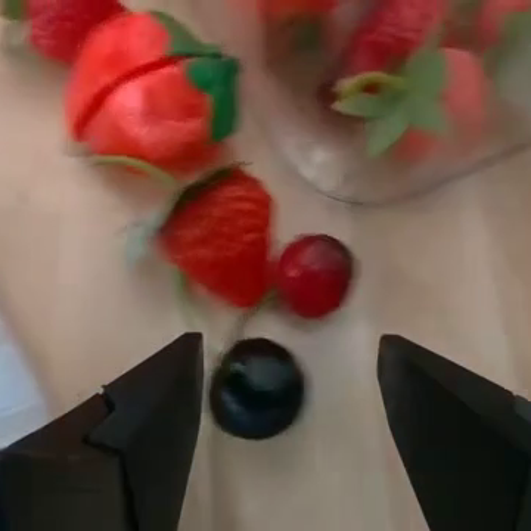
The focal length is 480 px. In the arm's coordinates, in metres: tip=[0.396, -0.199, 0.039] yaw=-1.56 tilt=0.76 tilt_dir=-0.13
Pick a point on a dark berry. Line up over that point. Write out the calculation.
Dark berry: at (255, 387)
Where the gripper would land: (287, 360)
Error right in the picture ≈ -0.008 m
Error up in the picture ≈ -0.006 m
Picture right, in the arm's axes = (cos(yaw), sin(yaw)) = (cos(-1.56), sin(-1.56)) = (0.011, -1.000)
Picture up, in the arm's axes = (-sin(yaw), cos(yaw)) = (1.000, 0.011)
Move = error right · picture right + error up · picture up = -0.008 · (0.011, -1.000) + (-0.006) · (1.000, 0.011) = (-0.006, 0.008) m
New position = tip + move = (0.396, -0.199) + (-0.006, 0.008) = (0.390, -0.191) m
Distance to move = √((-0.006)² + 0.008²) = 0.010 m
Lined up already (within 0.02 m)? 0.010 < 0.02, so yes
